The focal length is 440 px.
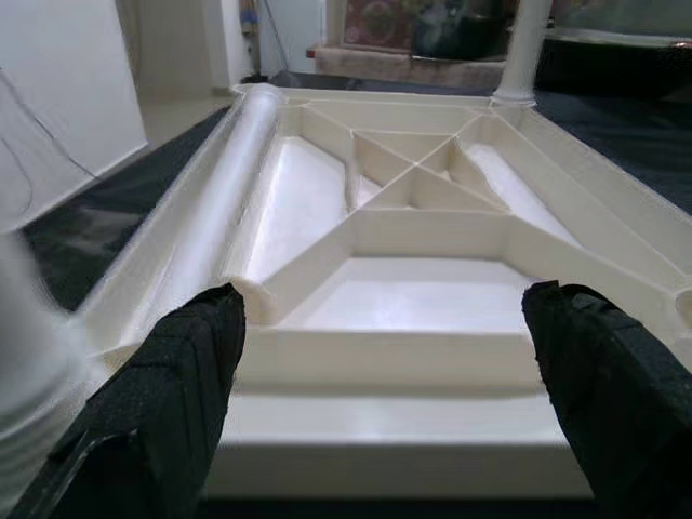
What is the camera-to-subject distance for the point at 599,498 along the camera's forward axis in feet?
0.245

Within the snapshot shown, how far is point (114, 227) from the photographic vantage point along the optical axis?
0.319 metres

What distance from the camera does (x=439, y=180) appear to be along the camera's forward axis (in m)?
0.315

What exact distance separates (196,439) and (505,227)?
0.791ft

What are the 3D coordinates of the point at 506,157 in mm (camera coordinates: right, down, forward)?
(155, -94, 436)

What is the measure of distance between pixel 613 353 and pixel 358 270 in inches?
7.83

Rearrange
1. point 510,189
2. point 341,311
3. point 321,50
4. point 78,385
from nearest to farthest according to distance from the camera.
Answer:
point 78,385 → point 341,311 → point 510,189 → point 321,50

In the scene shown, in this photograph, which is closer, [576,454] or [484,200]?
[576,454]

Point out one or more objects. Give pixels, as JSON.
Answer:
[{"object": "underside", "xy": [411, 239]}]

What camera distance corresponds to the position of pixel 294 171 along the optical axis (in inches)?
15.13

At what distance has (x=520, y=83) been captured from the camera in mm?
526

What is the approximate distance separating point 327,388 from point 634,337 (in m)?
0.125

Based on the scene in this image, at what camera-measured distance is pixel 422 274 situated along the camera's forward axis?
10.60 inches

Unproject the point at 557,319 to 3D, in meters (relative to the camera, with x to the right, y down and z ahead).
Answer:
(0.042, 0.014, 0.088)

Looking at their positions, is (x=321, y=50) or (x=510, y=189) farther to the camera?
(x=321, y=50)

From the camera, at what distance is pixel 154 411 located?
0.200 feet

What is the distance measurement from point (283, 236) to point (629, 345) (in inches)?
9.04

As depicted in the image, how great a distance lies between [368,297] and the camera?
0.806 feet
